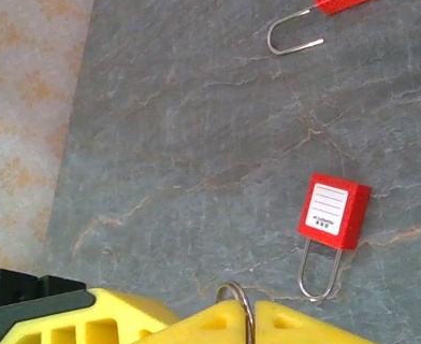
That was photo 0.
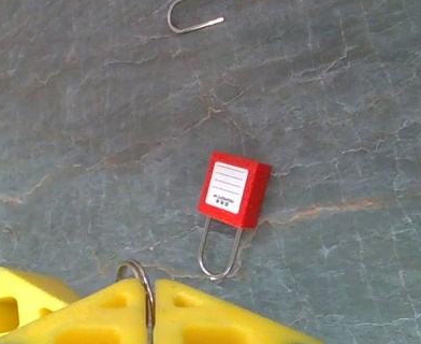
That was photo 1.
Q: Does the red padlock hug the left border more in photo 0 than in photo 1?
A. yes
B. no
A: B.
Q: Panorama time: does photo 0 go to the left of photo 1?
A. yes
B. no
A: A.
